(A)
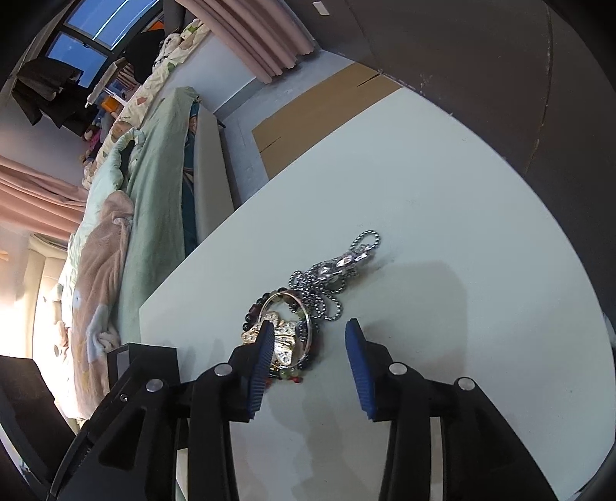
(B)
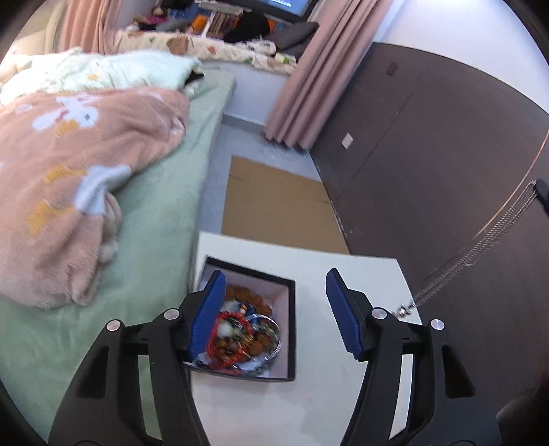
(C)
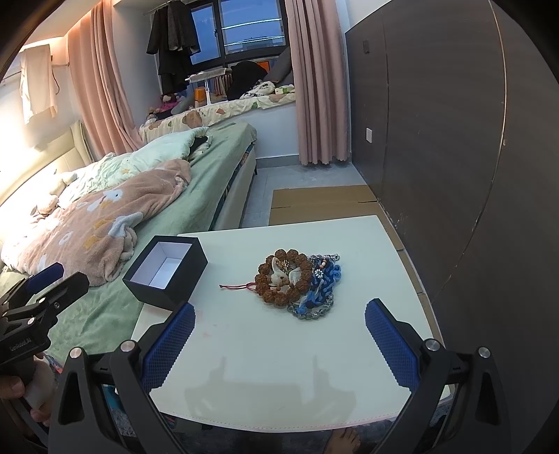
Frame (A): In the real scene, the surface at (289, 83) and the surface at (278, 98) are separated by 0.137 m, point to point.
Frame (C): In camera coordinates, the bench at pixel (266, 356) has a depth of 0.242 m.
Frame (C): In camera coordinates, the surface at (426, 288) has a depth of 0.731 m.
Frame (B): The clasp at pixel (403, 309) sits 0.352 m from the camera.
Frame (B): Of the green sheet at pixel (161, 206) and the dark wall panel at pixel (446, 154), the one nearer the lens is the green sheet.
